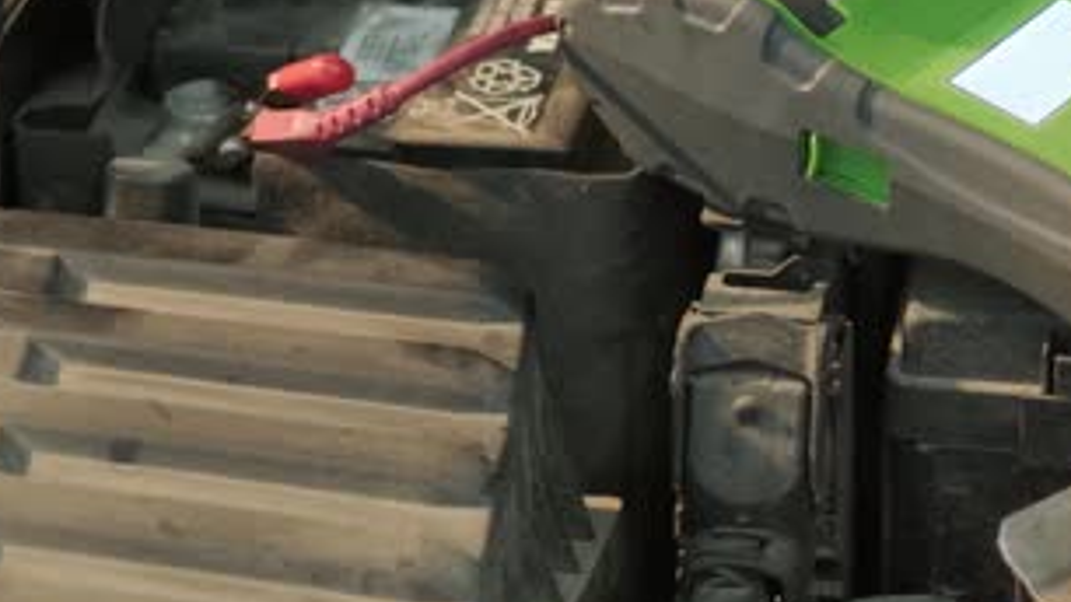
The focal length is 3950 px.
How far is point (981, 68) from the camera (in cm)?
106.0
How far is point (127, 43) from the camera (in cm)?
119.0
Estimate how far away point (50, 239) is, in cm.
112.0
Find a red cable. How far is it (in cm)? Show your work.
Location: (383, 96)
Edges: (253, 148), (558, 19)
Apparent size = √((558 − 253)² + (148 − 19)²) = 331 px
Real size ≈ 9.4 cm
Distance = focal length × real size ÷ apparent size = 3950 × 9.4 ÷ 331 = 112.2 cm
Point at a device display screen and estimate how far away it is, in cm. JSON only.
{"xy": [1048, 61], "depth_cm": 106.9}
